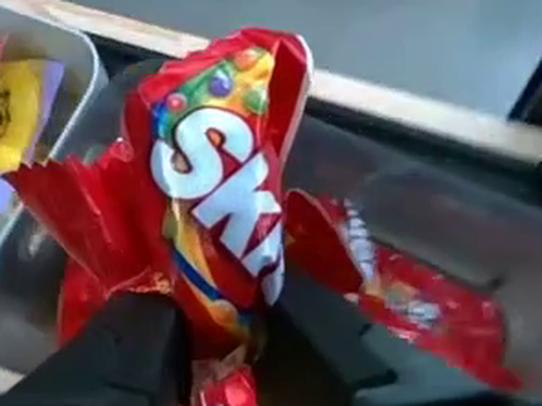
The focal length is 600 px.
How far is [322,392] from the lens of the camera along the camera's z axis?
0.224 ft

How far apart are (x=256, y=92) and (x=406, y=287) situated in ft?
0.597

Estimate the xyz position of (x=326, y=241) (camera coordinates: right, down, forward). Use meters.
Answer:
(0.010, 0.008, 0.123)

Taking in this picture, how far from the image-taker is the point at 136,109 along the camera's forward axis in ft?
0.275

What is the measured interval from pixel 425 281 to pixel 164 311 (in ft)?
0.647

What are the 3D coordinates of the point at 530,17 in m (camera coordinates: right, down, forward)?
(0.498, -0.366, 1.249)

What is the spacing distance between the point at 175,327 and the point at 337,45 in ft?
4.128

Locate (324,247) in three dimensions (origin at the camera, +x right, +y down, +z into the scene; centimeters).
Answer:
(1.0, 0.9, 12.3)

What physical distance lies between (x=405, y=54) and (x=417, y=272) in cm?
106.5

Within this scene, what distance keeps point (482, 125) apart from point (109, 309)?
0.832ft

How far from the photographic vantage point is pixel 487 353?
0.246m

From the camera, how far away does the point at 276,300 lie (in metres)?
0.085

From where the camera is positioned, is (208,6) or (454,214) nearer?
(454,214)

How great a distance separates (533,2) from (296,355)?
1.352 m

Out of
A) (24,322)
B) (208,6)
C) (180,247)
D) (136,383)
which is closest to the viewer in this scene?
(136,383)

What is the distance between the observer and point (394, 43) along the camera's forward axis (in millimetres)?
1264

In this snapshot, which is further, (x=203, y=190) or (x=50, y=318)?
(x=50, y=318)

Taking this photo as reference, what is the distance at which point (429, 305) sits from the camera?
249mm

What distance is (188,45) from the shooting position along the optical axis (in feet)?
1.064

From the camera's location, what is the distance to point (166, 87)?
8.4 cm

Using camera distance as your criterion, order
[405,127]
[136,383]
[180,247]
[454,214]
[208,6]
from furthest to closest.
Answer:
[208,6], [405,127], [454,214], [180,247], [136,383]

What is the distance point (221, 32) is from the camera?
1.310m

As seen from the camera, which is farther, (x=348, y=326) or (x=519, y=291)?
(x=519, y=291)
